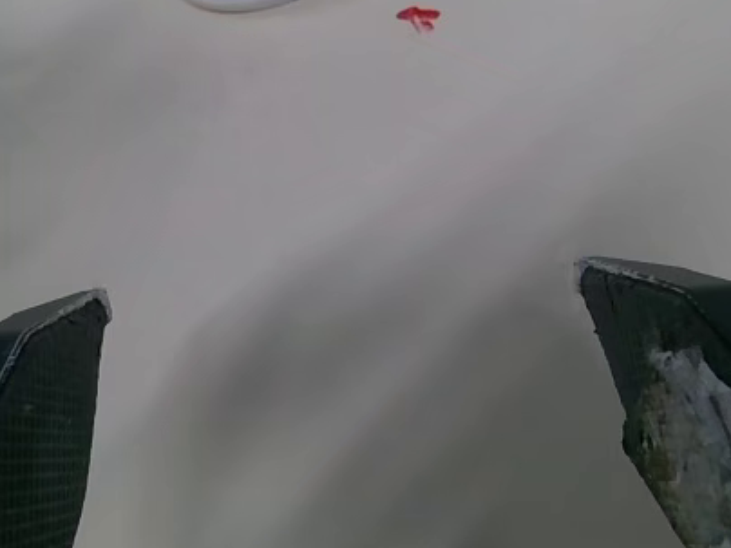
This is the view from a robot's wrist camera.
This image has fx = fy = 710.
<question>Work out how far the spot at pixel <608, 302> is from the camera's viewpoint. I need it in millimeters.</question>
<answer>98</answer>
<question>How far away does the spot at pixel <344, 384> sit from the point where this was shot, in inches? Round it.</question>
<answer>5</answer>
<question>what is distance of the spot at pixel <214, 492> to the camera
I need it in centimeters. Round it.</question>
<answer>13</answer>
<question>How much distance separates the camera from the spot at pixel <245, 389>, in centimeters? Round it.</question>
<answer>14</answer>
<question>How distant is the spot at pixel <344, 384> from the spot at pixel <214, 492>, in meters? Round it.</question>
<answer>0.03</answer>
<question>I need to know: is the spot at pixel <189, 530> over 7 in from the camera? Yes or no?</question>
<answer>No.</answer>
